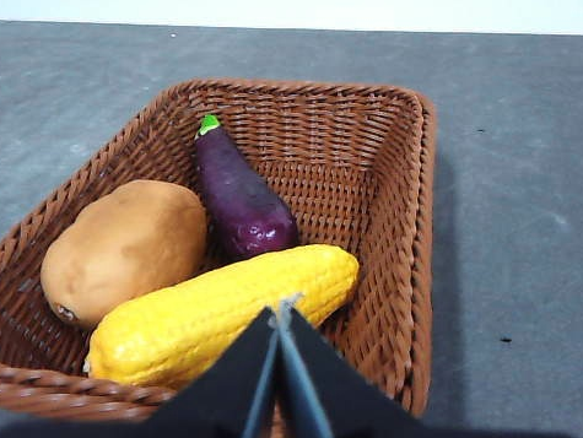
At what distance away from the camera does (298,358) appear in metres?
0.101

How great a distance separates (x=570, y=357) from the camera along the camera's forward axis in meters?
0.274

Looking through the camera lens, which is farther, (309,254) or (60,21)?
(60,21)

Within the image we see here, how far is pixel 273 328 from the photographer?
0.114 m

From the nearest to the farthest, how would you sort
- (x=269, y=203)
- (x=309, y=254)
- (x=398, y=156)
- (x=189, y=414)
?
1. (x=189, y=414)
2. (x=309, y=254)
3. (x=269, y=203)
4. (x=398, y=156)

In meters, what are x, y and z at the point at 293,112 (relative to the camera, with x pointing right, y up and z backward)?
(0.002, 0.077, -0.399)

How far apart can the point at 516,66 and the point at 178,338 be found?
503 mm

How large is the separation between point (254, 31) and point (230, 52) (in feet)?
0.284

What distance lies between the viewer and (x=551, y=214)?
370mm

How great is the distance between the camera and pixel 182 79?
585 mm

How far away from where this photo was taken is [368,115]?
39.0 centimetres

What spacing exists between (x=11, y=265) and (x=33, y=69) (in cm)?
45.2

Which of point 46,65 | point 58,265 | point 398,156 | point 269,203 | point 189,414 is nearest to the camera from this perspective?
point 189,414

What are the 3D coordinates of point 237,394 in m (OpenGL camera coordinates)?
(-0.009, -0.028, -0.088)

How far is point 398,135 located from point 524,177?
4.40 inches

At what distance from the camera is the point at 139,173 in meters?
0.340

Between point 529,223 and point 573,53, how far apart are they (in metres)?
0.346

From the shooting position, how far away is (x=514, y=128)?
0.471 meters

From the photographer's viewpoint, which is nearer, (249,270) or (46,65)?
(249,270)

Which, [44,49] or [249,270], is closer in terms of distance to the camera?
[249,270]

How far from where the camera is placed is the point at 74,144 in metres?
0.468

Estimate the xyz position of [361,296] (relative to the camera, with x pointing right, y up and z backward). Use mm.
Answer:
(35, -38, -274)

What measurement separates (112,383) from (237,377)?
109 mm
